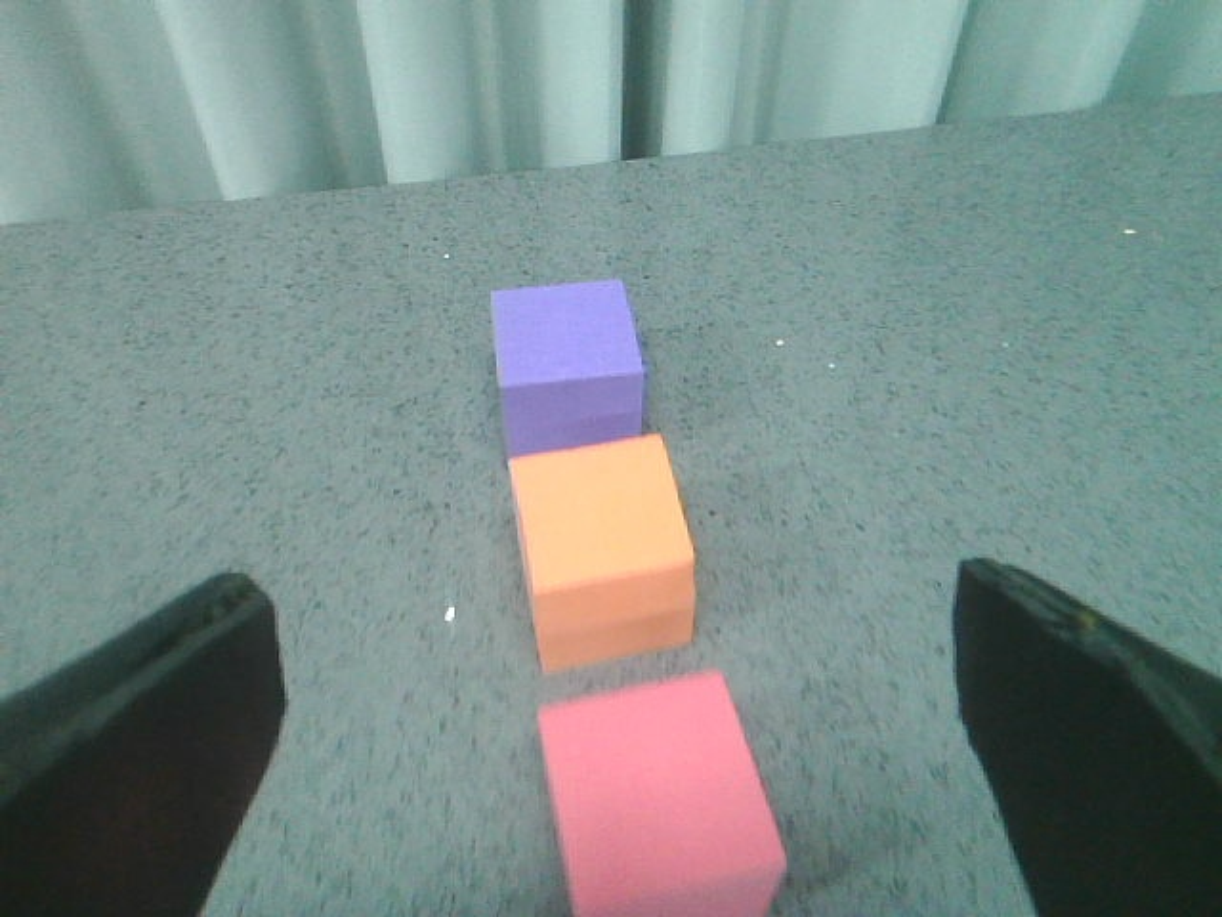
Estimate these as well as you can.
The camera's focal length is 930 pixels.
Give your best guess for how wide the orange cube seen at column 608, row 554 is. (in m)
Roughly 0.058 m.

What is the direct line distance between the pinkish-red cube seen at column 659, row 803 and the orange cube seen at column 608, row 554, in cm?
Around 8.4 cm.

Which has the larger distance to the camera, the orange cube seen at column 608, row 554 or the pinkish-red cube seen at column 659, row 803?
My answer is the orange cube.

